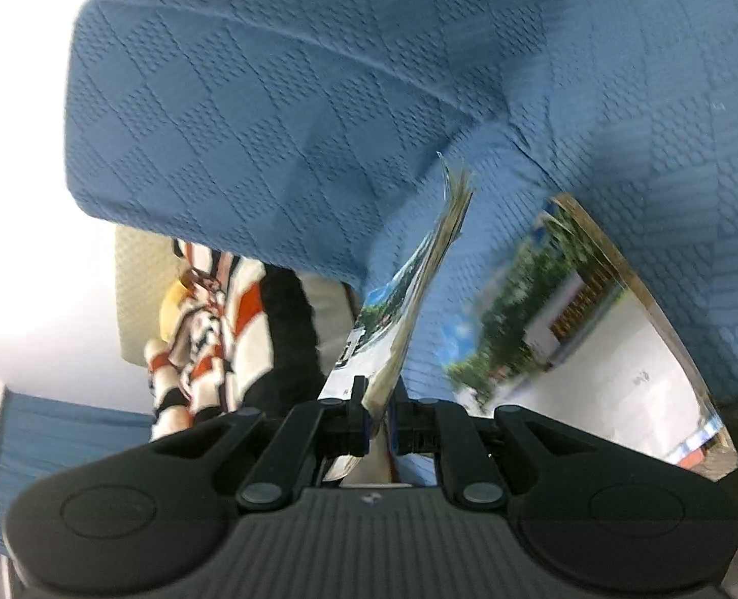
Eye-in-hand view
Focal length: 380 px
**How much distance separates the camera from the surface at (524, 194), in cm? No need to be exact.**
That's 35 centimetres.

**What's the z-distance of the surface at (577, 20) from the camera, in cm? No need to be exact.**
Somewhere near 27 centimetres.

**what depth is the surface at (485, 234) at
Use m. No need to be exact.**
Estimated at 0.40 metres.

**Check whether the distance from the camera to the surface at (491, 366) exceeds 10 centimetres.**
yes

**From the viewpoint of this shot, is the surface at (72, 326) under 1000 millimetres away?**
no

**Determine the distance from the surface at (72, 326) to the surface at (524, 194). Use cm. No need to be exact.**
It comes to 263 centimetres.

